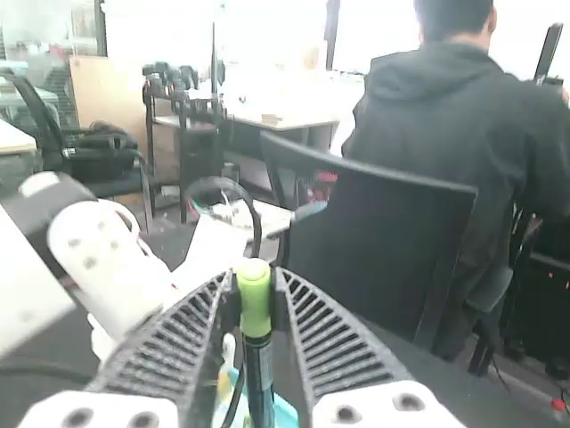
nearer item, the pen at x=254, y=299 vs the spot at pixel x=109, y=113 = The pen at x=254, y=299.
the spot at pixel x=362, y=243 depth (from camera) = 0.73 m.
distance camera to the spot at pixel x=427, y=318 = 0.71 m.
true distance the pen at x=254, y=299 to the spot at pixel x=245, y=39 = 3.33 m.
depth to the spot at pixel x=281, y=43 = 3.00 m.
